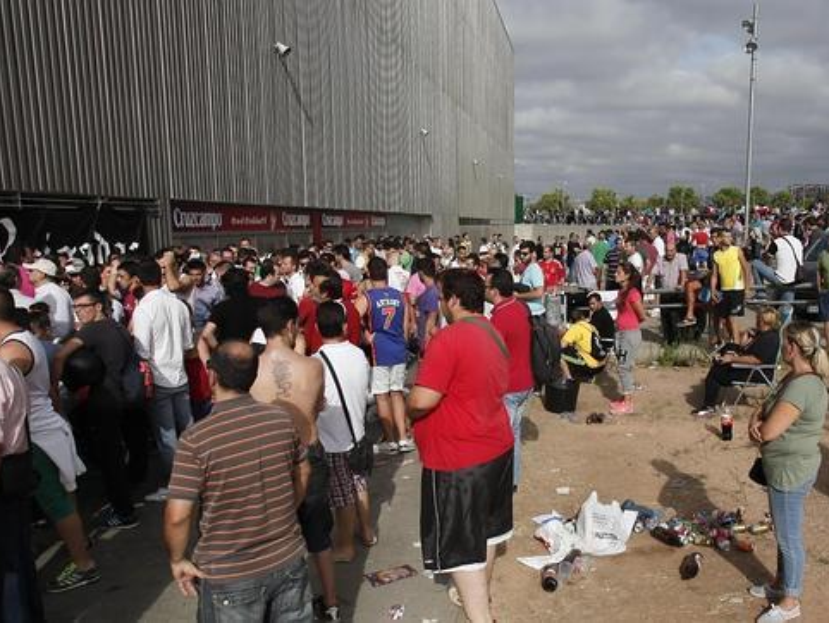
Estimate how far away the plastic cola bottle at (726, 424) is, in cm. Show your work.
Opposite edges: (727, 407), (726, 441)
Actual size ≈ 33.2 cm
Size in pixels = √((727 − 726)² + (441 − 407)²) = 34 px
Focal length ≈ 650 px
Distance = focal length × actual size ÷ size in pixels = 650 × 33.2 ÷ 34 = 634.7 cm
